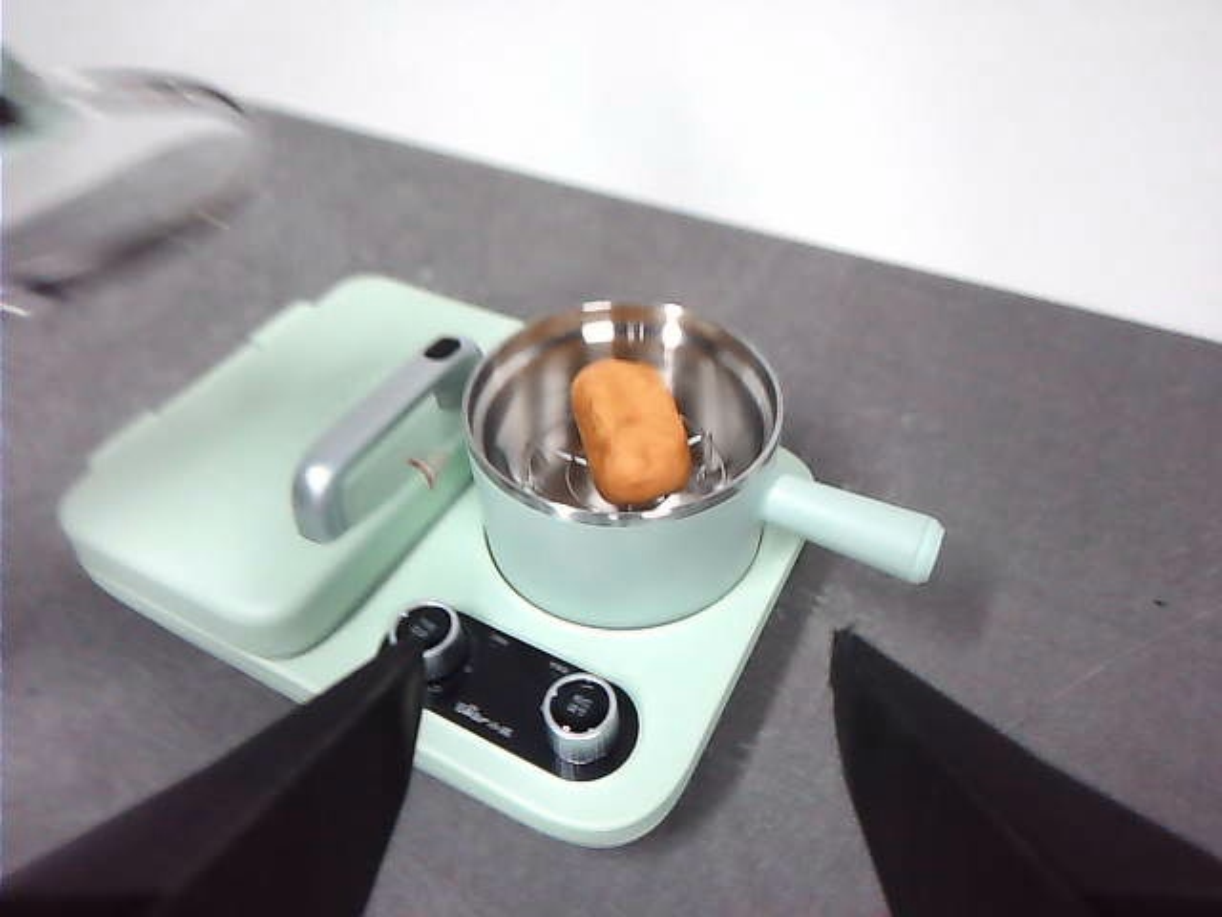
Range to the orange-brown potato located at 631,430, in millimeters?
Estimated at 406 millimeters.
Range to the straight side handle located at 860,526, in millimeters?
Estimated at 392 millimeters.
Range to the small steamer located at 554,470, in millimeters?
Estimated at 452 millimeters.
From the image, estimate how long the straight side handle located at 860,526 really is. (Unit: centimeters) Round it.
8 centimeters, roughly.
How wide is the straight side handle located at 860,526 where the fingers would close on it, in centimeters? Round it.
Around 3 centimeters across.
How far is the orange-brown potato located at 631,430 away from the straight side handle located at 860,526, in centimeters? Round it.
It comes to 11 centimeters.
